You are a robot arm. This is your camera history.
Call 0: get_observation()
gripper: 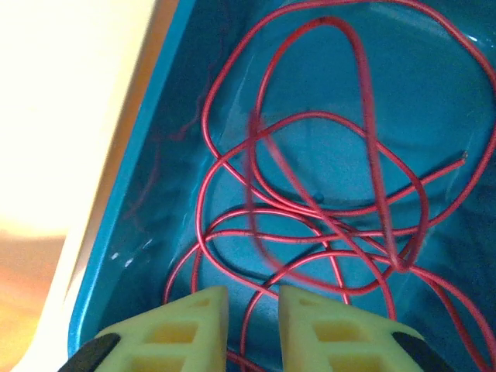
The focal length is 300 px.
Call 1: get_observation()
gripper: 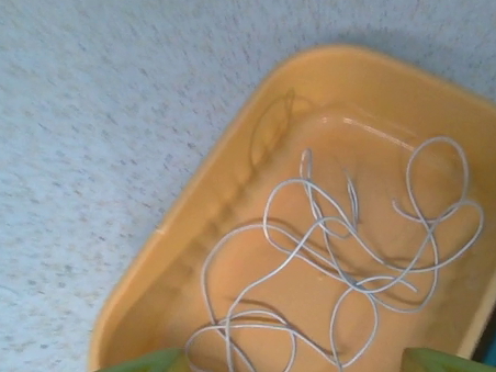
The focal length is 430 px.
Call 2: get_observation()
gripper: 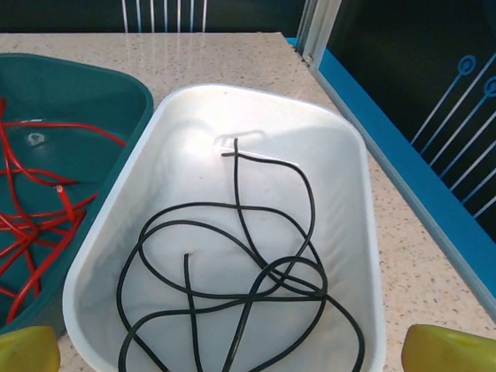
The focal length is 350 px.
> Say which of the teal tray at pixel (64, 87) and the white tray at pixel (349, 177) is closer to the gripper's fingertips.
The white tray.
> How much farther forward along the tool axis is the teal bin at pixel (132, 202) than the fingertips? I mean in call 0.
3.4 centimetres.
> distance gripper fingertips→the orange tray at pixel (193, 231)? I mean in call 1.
16.9 centimetres.
